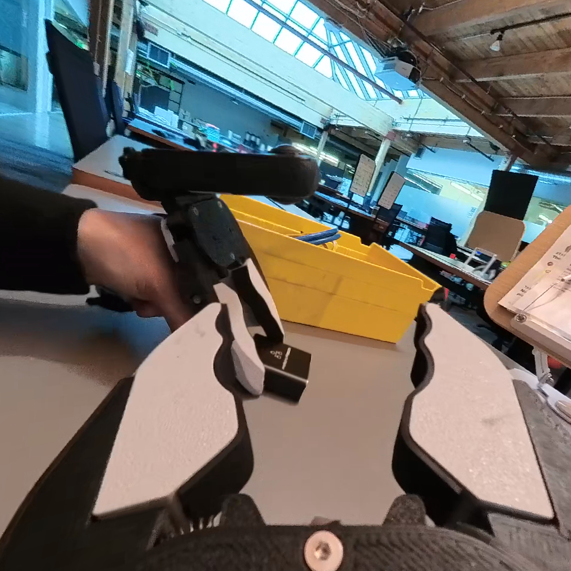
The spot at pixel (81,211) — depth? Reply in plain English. The camera is separated from the spot at pixel (81,211) by 25.2 centimetres.
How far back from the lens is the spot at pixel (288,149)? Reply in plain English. The camera sees the spot at pixel (288,149) at a depth of 21.8 centimetres.
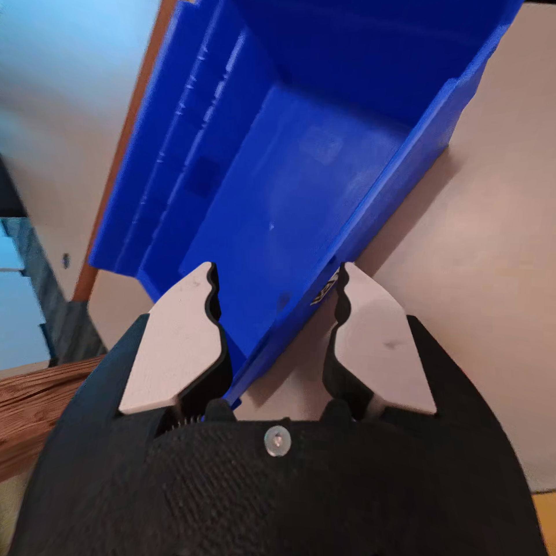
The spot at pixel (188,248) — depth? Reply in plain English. The camera is separated from the spot at pixel (188,248) by 31.0 centimetres.
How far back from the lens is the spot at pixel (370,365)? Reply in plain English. The camera sees the spot at pixel (370,365) at a depth of 7.0 centimetres.
